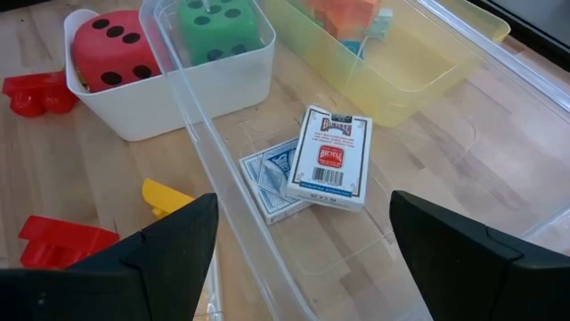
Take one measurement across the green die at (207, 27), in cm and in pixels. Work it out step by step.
Actual size ≈ 7.8 cm
Endpoints: (181, 34), (255, 16)
Apparent size = √((255 − 181)² + (34 − 16)²) = 76 px
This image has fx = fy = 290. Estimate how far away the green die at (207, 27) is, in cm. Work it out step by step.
Distance = focal length × actual size ÷ apparent size = 290 × 7.8 ÷ 76 = 29.8 cm
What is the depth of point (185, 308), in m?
0.078
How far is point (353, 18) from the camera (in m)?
0.346
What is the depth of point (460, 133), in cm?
32.6
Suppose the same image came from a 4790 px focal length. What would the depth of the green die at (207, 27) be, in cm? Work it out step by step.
Distance = focal length × actual size ÷ apparent size = 4790 × 7.8 ÷ 76 = 491.6 cm
